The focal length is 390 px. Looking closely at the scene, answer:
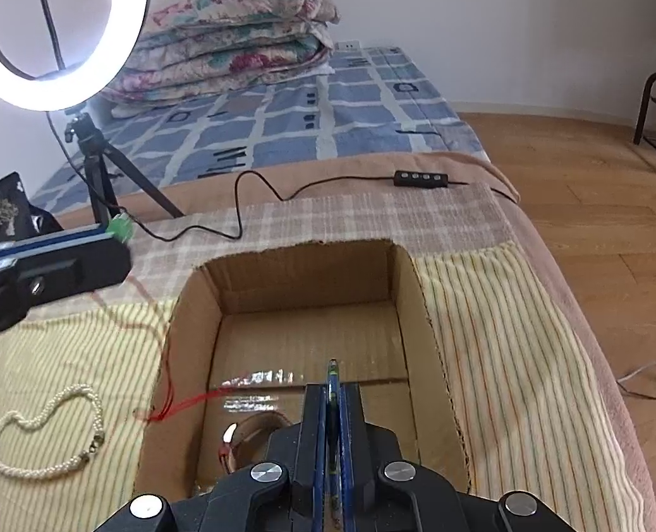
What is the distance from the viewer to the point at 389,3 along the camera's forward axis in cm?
124.1

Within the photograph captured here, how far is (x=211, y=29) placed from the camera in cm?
89.4

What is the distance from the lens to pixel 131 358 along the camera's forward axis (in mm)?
317

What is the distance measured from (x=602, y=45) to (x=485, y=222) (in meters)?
1.641

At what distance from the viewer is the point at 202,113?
35.05 inches

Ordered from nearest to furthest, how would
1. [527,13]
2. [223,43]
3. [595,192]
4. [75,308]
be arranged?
[75,308], [223,43], [595,192], [527,13]

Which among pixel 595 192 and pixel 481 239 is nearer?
pixel 481 239

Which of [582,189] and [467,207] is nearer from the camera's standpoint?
[467,207]

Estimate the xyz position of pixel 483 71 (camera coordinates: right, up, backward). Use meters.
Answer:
(0.647, 0.831, -1.400)

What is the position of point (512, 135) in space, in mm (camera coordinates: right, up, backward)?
(709, 519, -1332)

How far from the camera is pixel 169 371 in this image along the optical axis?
23.7 cm

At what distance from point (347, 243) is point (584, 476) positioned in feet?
0.802

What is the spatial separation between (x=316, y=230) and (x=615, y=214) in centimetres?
99.6

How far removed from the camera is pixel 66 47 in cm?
29.2

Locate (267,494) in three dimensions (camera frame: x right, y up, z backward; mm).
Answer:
(-12, -46, -68)

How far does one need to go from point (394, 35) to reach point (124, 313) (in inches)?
56.98

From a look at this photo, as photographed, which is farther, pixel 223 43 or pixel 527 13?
pixel 527 13

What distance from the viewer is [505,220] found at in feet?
1.288

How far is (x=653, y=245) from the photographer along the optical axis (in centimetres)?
80.5

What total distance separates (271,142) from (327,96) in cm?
26.9

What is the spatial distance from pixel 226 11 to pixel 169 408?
1004mm

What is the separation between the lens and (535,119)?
1454 millimetres

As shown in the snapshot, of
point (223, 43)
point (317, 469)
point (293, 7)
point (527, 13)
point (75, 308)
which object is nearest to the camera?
point (317, 469)
